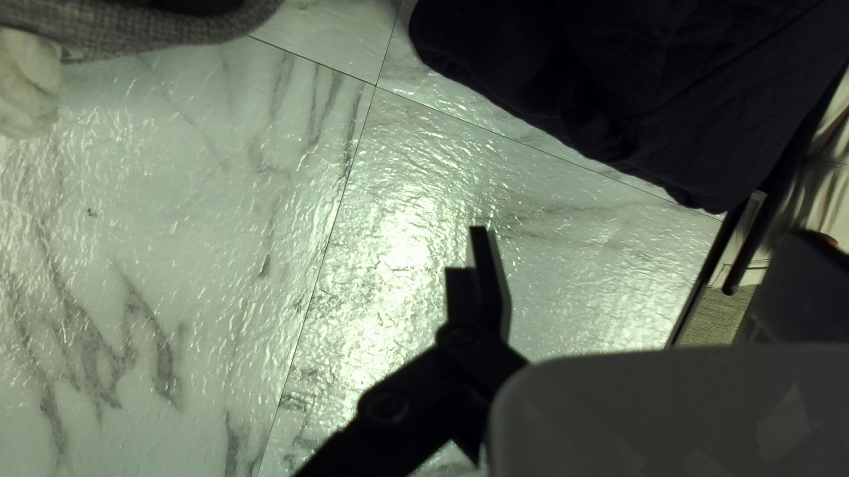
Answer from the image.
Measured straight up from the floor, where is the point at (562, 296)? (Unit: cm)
0.0 cm
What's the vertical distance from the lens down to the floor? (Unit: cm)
25.2 cm
